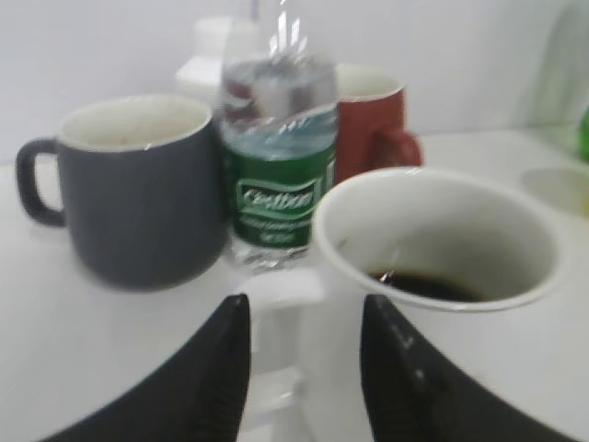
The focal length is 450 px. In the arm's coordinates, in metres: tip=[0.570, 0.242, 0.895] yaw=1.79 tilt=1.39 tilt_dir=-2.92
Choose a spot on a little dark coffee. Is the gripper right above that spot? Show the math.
Little dark coffee: pixel (423, 284)
Where the gripper would land: below the picture
Gap right in the picture ≈ 0.054 m
Gap up in the picture ≈ 0.072 m
Picture right, in the arm's axes = (cos(yaw), sin(yaw)) = (cos(1.79), sin(1.79)) = (-0.217, 0.976)
Picture up, in the arm's axes = (-sin(yaw), cos(yaw)) = (-0.976, -0.217)
Move = gap right × picture right + gap up × picture up = 0.054 × (-0.217, 0.976) + 0.072 × (-0.976, -0.217) = (-0.082, 0.037) m
Target = tip + move = (0.570, 0.242) + (-0.082, 0.037) = (0.488, 0.279) m
Distance to move = √((-0.082)² + 0.037²) = 0.090 m
Lined up (within 0.02 m)? 0.090 ≥ 0.02, so no
